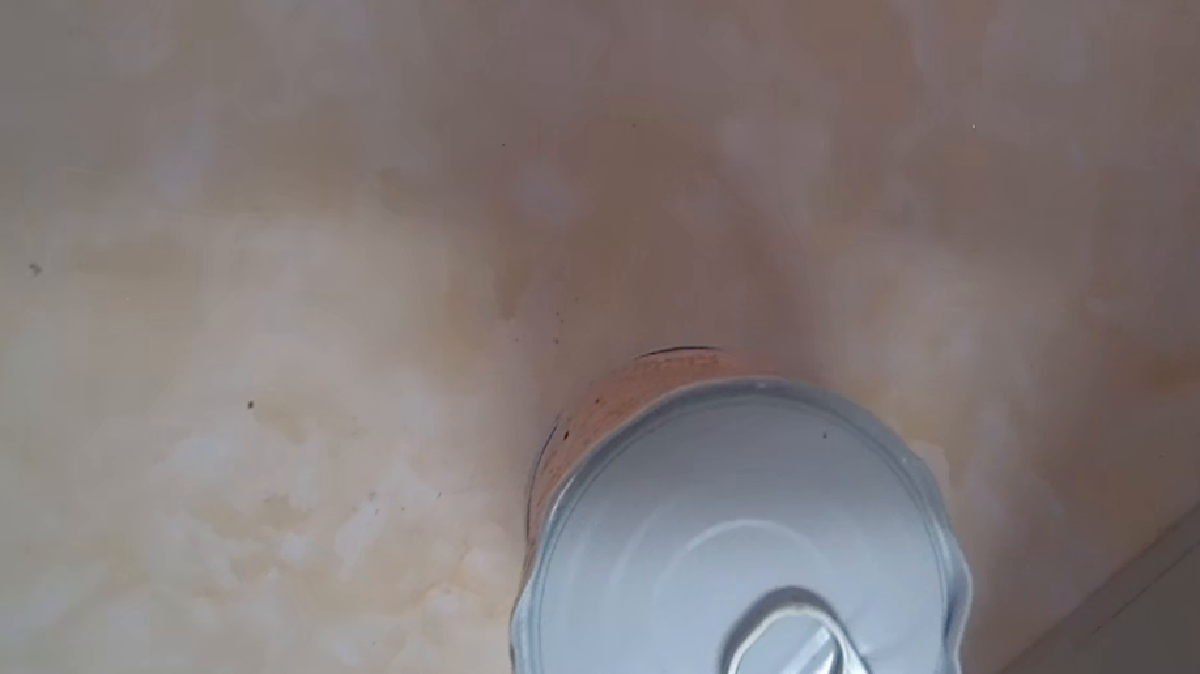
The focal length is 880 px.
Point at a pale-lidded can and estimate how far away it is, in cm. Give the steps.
Pixel: (744, 592)
Edges: (525, 585), (959, 643)
Size in the image = √((959 − 525)² + (643 − 585)²) = 438 px
Real size ≈ 7.1 cm
Depth = focal length × real size / size in the image = 880 × 7.1 / 438 = 14.3 cm
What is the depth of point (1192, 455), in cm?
21.4
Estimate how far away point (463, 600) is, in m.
0.194
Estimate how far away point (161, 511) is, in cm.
18.6
